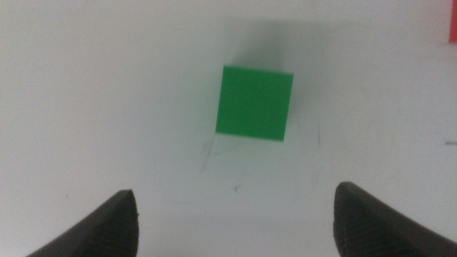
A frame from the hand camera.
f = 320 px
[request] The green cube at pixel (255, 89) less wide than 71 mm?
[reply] yes
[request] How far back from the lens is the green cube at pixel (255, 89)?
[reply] 22.9 cm
